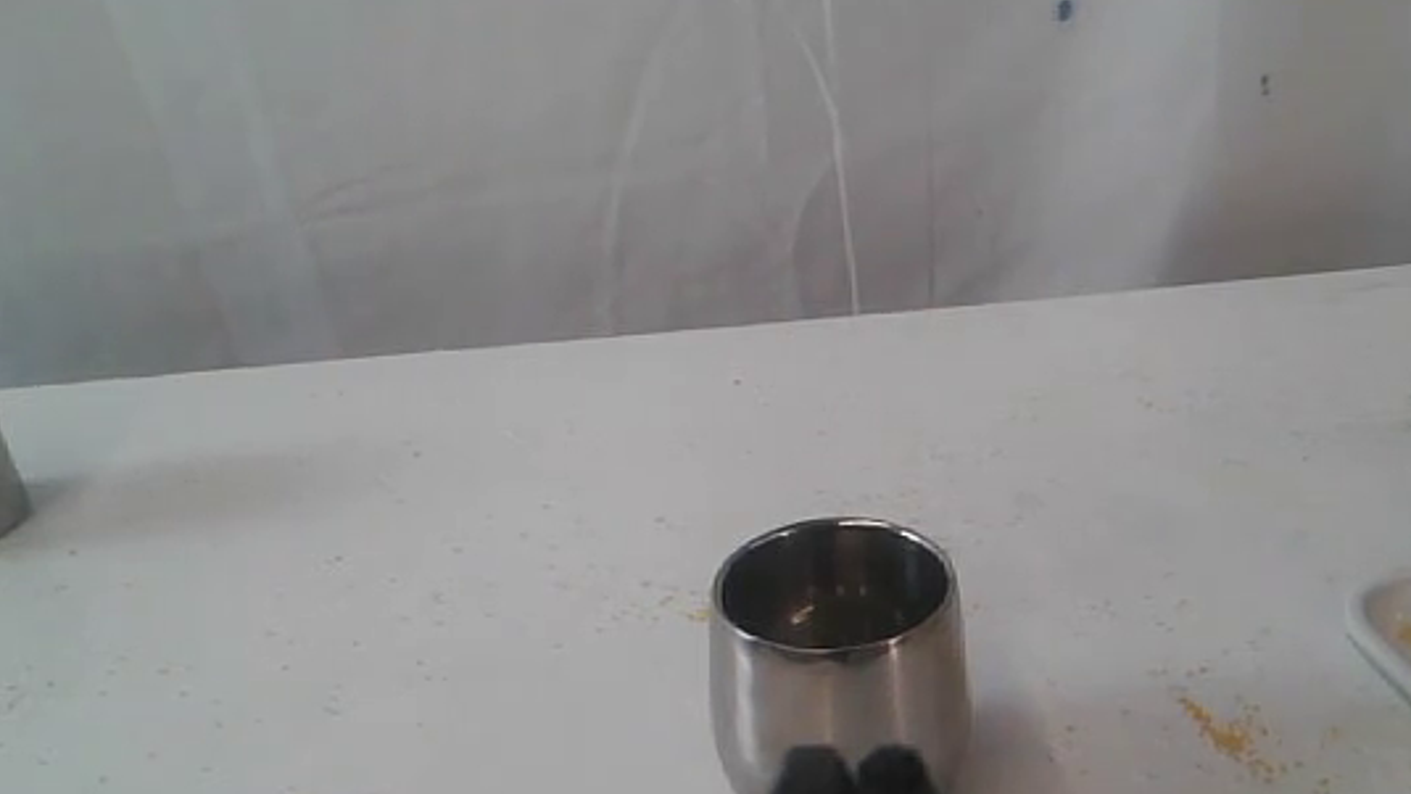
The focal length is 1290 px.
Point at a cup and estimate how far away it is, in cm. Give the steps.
Position in the image: (840, 658)
Endpoints: (711, 674), (962, 642)
Size in the image = √((962 − 711)² + (674 − 642)²) = 253 px
Real size ≈ 6.7 cm
Depth = focal length × real size / size in the image = 1290 × 6.7 / 253 = 34.2 cm
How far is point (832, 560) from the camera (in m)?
0.384
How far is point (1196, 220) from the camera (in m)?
0.771
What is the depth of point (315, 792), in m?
0.402
